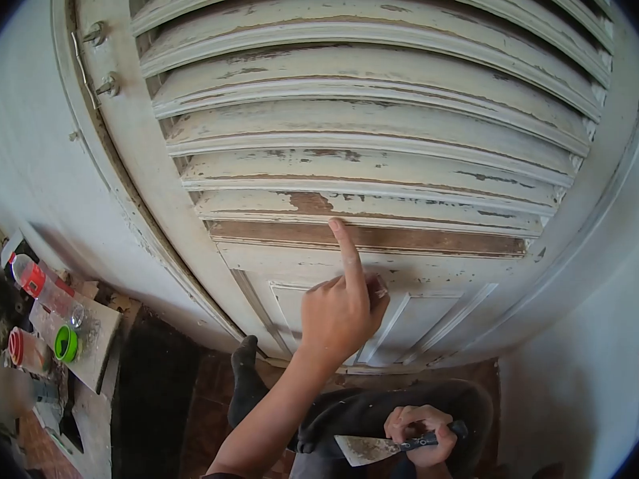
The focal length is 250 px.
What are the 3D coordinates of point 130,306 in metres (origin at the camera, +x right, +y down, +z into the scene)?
(-0.642, 0.230, 0.627)

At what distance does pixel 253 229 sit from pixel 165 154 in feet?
0.45

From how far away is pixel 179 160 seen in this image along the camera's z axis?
0.22 m

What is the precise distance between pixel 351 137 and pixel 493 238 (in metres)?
0.23

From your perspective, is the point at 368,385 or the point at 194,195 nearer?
the point at 194,195

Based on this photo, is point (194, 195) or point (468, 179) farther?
point (194, 195)

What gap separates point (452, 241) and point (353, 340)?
6.51 inches

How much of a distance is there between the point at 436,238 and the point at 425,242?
1.6cm

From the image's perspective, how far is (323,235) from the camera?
0.940 feet

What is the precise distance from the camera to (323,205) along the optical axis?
0.25 meters

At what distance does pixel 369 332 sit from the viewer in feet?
0.87

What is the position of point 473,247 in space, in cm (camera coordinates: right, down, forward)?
(19.3, 1.0, 26.6)

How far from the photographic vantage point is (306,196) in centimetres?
24.8

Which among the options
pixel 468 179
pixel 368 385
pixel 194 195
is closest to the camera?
pixel 468 179

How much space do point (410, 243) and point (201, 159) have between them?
0.819 feet

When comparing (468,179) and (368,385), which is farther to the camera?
(368,385)

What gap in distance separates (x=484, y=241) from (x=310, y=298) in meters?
0.23

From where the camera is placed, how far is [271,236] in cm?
29.0

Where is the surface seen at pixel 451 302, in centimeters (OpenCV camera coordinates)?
(24.2, 11.6, 39.4)

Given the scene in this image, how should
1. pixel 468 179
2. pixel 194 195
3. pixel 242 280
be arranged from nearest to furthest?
pixel 468 179 → pixel 194 195 → pixel 242 280

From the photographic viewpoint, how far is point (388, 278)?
338 mm

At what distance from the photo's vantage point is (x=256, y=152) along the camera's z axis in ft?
0.71

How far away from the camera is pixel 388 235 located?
0.899 feet
